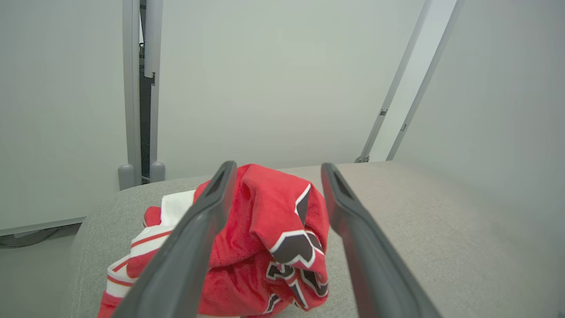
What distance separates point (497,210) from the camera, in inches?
~22.0 in
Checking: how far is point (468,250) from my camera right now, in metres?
~0.375 m
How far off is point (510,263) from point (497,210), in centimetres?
~25.3 cm
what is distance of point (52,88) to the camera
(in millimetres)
~440 mm
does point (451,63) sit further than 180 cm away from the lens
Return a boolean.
false
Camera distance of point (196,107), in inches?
~24.7 in
